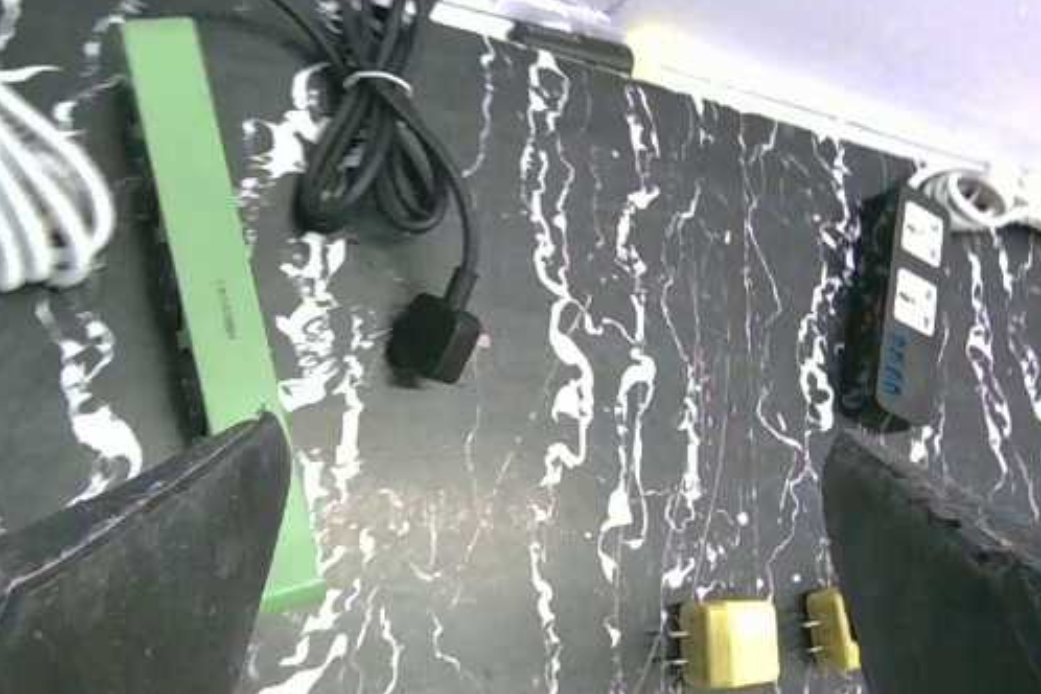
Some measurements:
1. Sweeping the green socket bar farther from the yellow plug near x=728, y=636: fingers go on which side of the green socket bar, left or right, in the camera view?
right
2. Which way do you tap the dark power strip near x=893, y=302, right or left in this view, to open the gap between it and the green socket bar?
right
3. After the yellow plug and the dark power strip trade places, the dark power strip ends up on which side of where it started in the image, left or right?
left
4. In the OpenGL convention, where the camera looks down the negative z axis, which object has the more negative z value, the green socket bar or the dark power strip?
the dark power strip
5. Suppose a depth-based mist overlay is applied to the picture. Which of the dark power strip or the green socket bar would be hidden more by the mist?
the dark power strip
